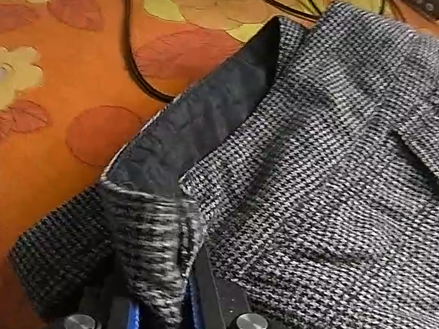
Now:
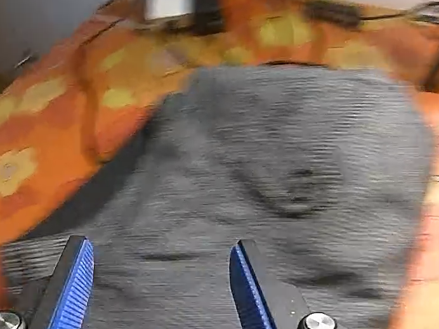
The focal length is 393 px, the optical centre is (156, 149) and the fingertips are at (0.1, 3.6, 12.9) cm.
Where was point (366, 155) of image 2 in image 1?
out of view
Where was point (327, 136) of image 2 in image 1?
out of view
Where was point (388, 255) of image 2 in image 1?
out of view
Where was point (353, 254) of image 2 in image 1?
out of view
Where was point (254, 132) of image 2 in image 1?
[419, 103]
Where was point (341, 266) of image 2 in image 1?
out of view
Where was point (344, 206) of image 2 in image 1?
out of view
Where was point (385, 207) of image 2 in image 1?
out of view
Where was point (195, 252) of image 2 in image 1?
[367, 253]
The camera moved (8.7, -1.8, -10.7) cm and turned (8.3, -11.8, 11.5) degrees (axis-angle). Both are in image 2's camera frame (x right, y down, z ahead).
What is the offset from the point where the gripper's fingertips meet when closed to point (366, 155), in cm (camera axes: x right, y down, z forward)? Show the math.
Match in image 1: out of view, so can't triangulate
Estimated depth ≈ 19.7 cm
Right of the camera ≈ 11.8 cm
Down from the camera ≈ 0.3 cm
Offset = (right, down, depth) − fingertips = (11.8, 0.3, 19.7) − (0.1, 3.6, 12.9) = (11.7, -3.3, 6.8) cm
Would the fingertips close on that exact spot? no
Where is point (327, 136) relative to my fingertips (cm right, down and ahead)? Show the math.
Match in image 1: out of view, so can't triangulate
Estimated depth ≈ 20.9 cm
Right of the camera ≈ 9.7 cm
Down from the camera ≈ -0.8 cm
Offset = (right, down, depth) − fingertips = (9.7, -0.8, 20.9) − (0.1, 3.6, 12.9) = (9.6, -4.4, 8.0) cm
Would the fingertips close on that exact spot? no
